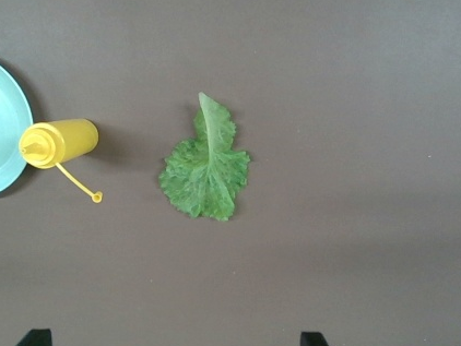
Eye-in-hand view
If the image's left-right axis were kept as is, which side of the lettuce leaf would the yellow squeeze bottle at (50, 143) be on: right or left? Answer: left
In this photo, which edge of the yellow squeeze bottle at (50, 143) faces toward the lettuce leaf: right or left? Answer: right
